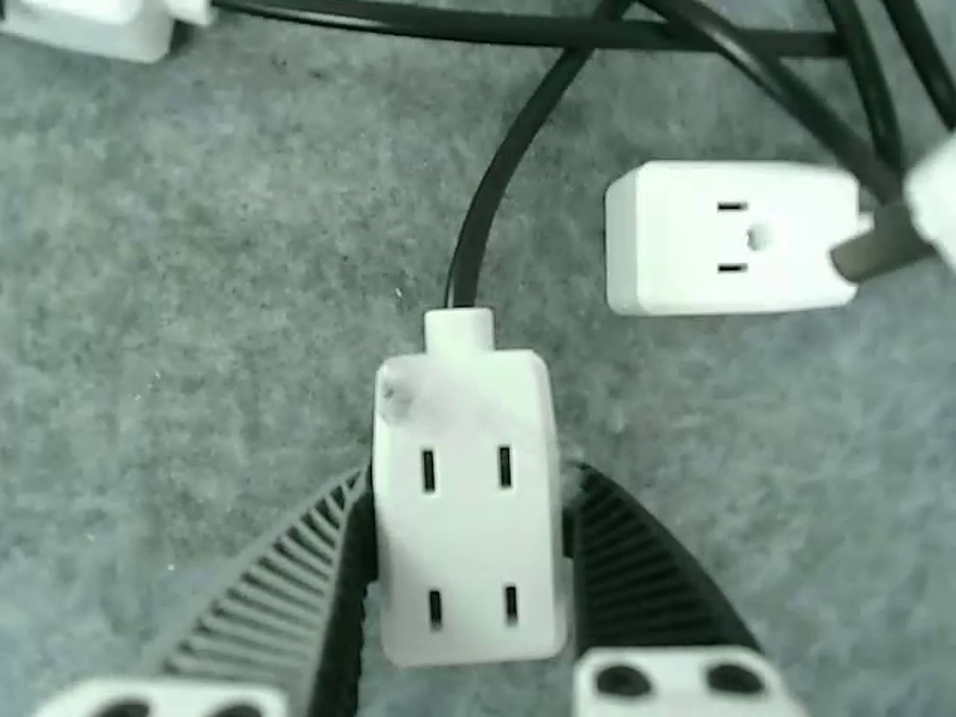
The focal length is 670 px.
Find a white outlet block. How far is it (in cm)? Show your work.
Location: (466, 433)
Opposite edges: (457, 309), (475, 663)
Size in the image = √((475 − 457)² + (663 − 309)²) = 354 px
True size ≈ 5.5 cm
Distance from the camera = focal length × true size ÷ size in the image = 670 × 5.5 ÷ 354 = 10.4 cm
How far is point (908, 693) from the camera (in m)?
0.192
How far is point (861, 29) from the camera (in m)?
0.157
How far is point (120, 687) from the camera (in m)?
0.072
